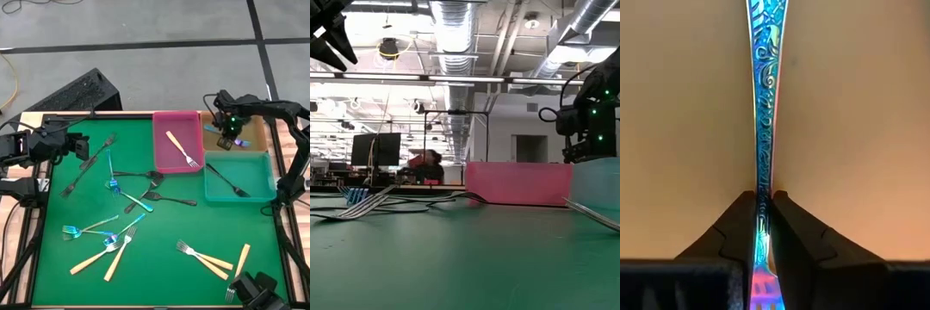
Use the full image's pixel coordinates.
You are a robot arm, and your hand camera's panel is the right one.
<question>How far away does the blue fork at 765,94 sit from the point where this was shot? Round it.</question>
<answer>9 centimetres.</answer>
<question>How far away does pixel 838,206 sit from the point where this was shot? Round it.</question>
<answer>11 centimetres.</answer>
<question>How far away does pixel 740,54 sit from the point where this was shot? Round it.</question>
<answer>9 centimetres.</answer>
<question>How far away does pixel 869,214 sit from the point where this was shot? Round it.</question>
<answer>12 centimetres.</answer>
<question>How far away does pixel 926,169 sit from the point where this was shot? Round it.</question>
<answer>11 centimetres.</answer>
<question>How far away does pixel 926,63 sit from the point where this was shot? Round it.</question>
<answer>10 centimetres.</answer>
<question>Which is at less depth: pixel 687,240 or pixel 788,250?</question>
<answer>Pixel 788,250.</answer>
